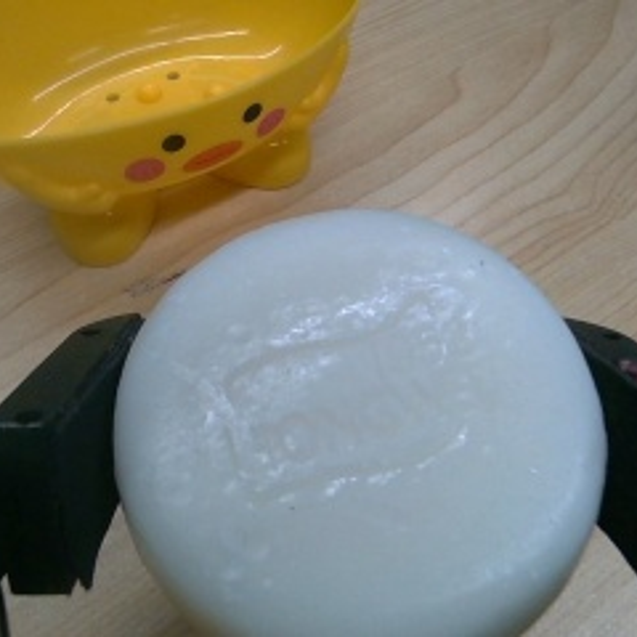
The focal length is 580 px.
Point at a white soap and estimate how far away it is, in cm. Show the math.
Location: (359, 431)
Edge pixels: (118, 423), (601, 423)
Span in the image = 601 - 118 = 483 px
Real span ≈ 6.0 cm
Depth = focal length * real span / span in the image = 580 * 6.0 / 483 = 7.2 cm
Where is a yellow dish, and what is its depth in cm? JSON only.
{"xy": [94, 99], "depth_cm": 17.3}
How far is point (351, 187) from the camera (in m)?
0.193
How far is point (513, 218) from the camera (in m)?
0.187
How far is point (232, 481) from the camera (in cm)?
6.6
